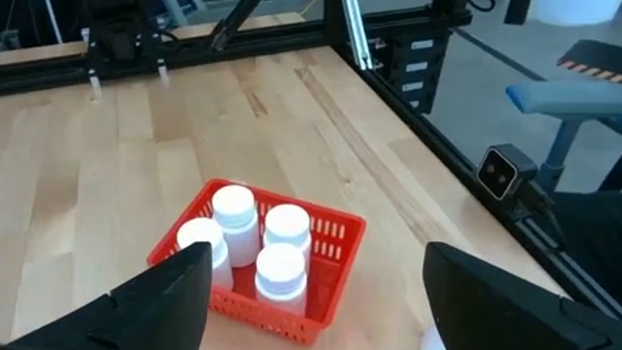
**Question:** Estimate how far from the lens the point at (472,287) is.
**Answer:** about 9 cm

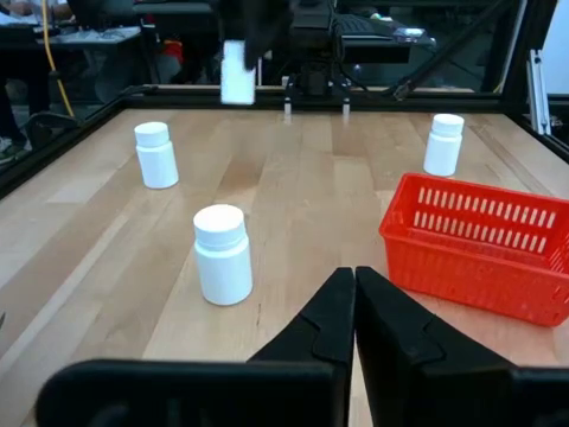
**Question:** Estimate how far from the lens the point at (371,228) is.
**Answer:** about 39 cm

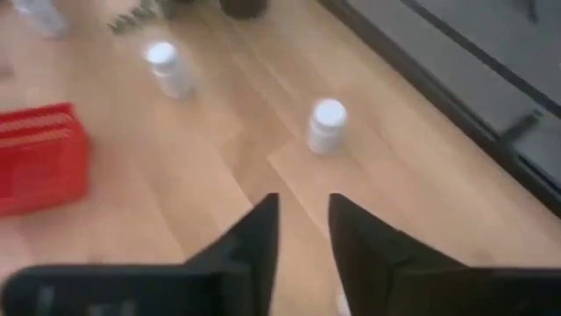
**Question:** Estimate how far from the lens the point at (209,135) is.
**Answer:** about 38 cm

